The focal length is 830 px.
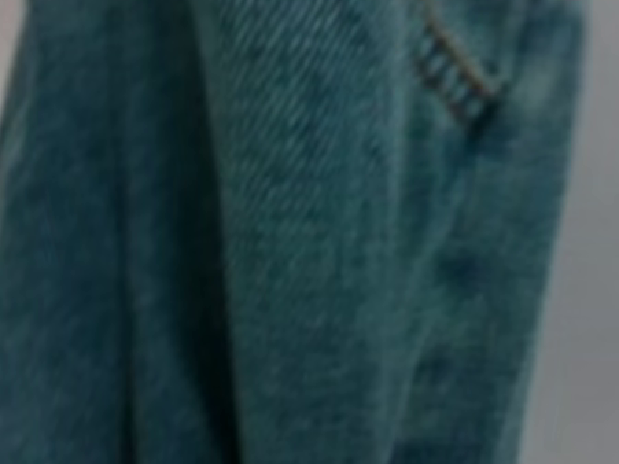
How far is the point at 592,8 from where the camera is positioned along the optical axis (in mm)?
287

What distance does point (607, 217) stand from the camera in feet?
1.005

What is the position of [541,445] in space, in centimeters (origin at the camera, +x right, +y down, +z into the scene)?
(10.1, 9.3, 36.1)

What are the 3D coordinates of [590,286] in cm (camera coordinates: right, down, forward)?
(10.8, 2.1, 32.0)

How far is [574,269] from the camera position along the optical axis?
32.2cm

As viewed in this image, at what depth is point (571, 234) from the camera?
1.046 ft

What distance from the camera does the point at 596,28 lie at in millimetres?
288

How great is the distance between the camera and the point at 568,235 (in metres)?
0.320

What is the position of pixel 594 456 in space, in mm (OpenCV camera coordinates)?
(118, 93, 343)

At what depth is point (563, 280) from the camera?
32.8 centimetres

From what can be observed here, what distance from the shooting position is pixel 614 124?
294 mm

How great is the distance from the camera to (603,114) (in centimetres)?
29.5
